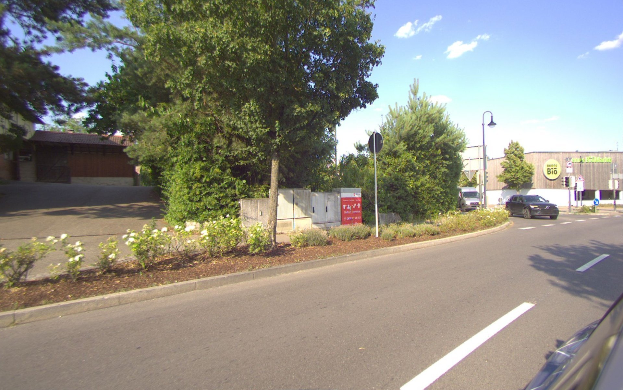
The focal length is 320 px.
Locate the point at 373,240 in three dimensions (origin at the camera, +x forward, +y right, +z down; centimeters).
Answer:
(880, 181, 131)

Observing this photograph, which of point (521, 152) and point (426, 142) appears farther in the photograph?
point (521, 152)

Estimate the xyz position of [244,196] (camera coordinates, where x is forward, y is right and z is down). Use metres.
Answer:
(10.27, -2.02, 0.17)

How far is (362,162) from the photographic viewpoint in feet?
58.1

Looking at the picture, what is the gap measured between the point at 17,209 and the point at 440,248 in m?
14.9

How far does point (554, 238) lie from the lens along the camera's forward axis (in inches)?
433

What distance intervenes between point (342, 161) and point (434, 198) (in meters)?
5.60

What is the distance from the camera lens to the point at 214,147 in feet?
30.8

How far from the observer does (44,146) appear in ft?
105

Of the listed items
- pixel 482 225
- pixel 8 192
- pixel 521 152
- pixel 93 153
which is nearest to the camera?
pixel 482 225

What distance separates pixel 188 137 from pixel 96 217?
17.3ft

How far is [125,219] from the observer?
11.4m

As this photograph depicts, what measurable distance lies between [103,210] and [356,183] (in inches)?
428

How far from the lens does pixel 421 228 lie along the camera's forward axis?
1050cm

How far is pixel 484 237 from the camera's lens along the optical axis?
10.9 metres

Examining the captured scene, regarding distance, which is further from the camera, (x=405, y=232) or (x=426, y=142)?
(x=426, y=142)

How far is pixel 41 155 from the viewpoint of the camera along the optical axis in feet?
105

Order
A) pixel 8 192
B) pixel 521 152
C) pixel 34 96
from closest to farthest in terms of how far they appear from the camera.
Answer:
pixel 34 96 < pixel 8 192 < pixel 521 152

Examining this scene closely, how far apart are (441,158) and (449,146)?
3.15 feet

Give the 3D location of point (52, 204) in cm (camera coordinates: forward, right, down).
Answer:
(1353, -1069, 54)

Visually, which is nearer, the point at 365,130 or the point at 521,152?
the point at 365,130

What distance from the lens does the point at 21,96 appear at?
943 centimetres

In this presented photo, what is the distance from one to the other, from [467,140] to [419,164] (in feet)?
20.8
